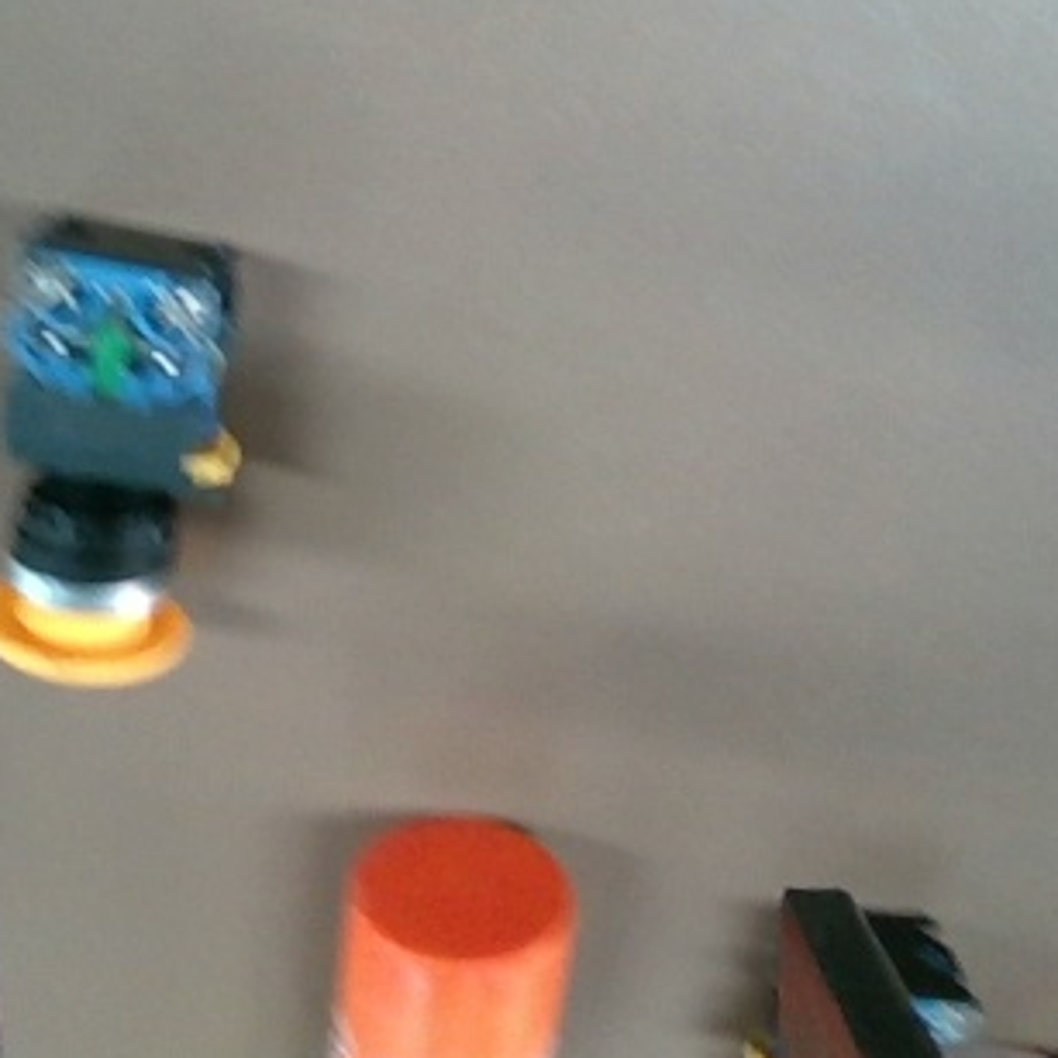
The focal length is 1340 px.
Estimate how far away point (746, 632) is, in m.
0.278
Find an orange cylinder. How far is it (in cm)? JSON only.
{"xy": [456, 949], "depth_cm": 25.8}
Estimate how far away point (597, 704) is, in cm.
28.3
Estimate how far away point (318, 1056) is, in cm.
31.7
